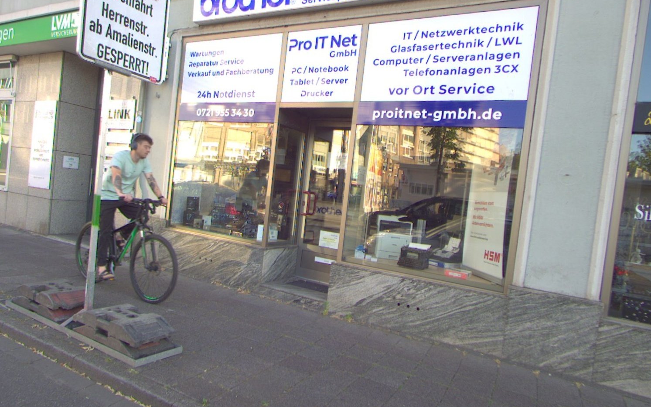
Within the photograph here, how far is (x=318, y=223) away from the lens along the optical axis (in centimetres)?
884

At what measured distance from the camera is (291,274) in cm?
605

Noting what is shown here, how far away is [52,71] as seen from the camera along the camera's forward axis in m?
7.60

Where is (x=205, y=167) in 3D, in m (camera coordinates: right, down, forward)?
(-1.95, -0.56, 6.86)

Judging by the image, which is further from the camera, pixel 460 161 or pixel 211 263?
pixel 460 161

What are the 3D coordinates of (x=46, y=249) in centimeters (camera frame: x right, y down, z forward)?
(-450, 71, 662)

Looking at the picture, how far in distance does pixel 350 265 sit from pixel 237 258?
1565 millimetres

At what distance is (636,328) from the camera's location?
3.70 meters

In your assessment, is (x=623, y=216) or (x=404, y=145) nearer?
(x=623, y=216)

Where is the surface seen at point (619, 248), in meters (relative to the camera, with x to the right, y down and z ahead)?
(2.50, 0.37, 3.86)

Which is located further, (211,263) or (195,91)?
(195,91)

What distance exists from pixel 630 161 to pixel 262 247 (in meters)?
3.86

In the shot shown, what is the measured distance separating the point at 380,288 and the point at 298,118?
2495mm

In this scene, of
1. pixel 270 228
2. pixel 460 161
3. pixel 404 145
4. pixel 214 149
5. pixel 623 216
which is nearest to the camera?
pixel 623 216

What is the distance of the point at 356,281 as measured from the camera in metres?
4.80

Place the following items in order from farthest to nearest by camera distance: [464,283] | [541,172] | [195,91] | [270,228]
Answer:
1. [195,91]
2. [270,228]
3. [464,283]
4. [541,172]

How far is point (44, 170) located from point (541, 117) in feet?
26.0

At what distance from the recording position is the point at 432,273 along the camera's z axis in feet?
15.5

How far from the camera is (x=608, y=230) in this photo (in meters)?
3.89

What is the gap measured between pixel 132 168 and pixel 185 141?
5.16 feet

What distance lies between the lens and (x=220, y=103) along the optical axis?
5864 mm

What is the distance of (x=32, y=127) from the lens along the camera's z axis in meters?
7.83

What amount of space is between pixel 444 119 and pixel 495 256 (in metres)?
1.46
